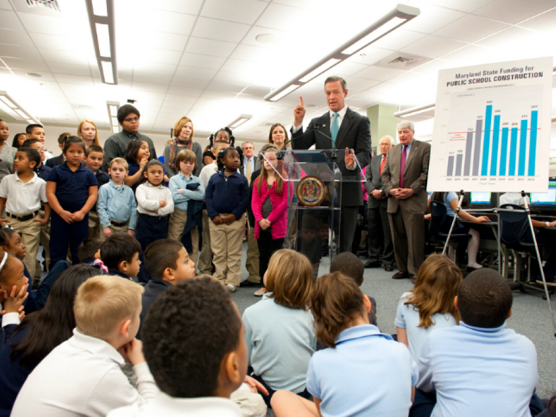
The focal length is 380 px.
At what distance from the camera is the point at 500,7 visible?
4.19 meters

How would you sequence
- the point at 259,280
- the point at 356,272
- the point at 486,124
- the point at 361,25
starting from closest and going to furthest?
the point at 356,272
the point at 486,124
the point at 259,280
the point at 361,25

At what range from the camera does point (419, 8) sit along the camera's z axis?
4.20 metres

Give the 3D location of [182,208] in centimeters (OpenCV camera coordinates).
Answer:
(-90, 0, 358)

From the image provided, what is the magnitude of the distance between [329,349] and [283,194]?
2355 mm

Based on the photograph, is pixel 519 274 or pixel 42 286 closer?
pixel 42 286

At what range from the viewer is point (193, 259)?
3.75 metres

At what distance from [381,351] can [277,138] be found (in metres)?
3.07

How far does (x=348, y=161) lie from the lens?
2.45 meters

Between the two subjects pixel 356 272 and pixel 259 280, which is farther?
pixel 259 280

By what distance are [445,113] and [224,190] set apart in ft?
6.40

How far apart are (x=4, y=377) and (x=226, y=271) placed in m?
2.52

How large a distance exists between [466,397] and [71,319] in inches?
48.9

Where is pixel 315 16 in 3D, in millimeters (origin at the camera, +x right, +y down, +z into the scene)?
(456, -2343, 4572)

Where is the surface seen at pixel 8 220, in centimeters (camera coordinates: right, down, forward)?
(-228, 10, 321)

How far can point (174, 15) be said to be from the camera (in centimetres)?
463

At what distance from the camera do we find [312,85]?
724cm

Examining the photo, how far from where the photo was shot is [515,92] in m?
2.45

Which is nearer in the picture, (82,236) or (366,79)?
(82,236)

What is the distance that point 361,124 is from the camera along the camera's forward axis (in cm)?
265

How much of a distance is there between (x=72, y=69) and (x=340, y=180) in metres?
6.47

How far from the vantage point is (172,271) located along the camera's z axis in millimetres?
1881

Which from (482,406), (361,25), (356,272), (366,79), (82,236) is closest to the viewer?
(482,406)
